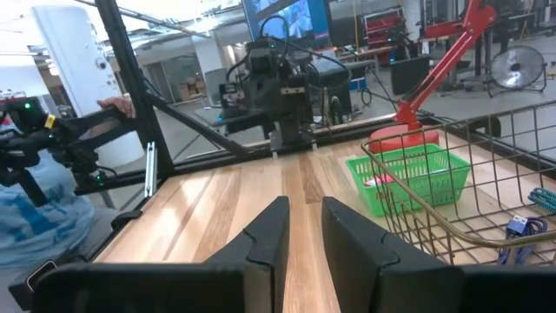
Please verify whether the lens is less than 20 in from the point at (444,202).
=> yes
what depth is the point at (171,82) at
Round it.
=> 148 in
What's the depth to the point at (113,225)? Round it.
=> 22 in
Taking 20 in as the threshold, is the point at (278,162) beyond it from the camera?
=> yes
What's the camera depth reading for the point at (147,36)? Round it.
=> 141 in
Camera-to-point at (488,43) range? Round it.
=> 137 in
